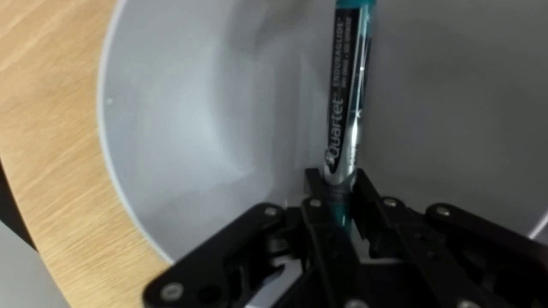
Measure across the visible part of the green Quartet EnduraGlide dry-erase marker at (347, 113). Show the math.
True size ~ 1.5 cm
Edges: (328, 111), (361, 115)
Size in the image = sqrt((361 - 328)**2 + (115 - 111)**2) = 33 px
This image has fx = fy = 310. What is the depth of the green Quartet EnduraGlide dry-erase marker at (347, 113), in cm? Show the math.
Distance = focal length * true size / size in the image = 310 * 1.5 / 33 = 14.1 cm
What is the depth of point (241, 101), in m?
0.16
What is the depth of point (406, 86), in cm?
15.7
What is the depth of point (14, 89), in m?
0.17
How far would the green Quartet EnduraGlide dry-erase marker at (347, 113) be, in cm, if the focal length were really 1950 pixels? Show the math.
Distance = focal length * true size / size in the image = 1950 * 1.5 / 33 = 88.6 cm
